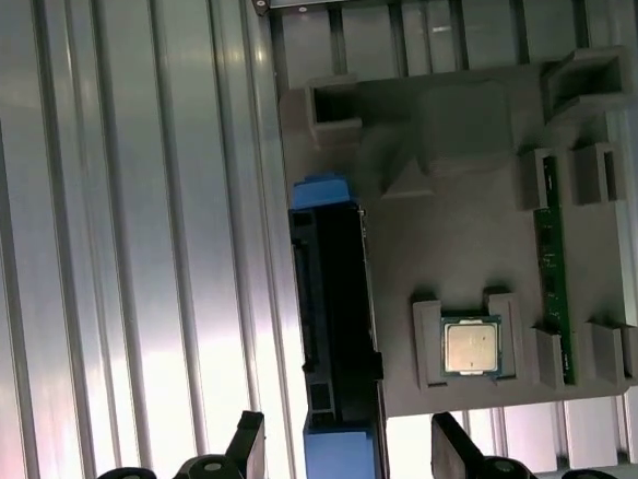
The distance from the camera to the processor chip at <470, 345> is 0.261 metres.
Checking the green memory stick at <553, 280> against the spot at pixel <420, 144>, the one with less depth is the spot at pixel <420, 144>.
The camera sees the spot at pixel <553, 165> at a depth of 0.250 metres.
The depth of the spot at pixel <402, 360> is 0.275 metres.
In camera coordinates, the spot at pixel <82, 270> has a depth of 0.294 metres.
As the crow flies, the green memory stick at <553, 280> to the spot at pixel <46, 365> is 0.337 metres.
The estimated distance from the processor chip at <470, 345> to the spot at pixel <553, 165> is 0.117 metres.
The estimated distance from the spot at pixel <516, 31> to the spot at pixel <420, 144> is 0.198 metres.
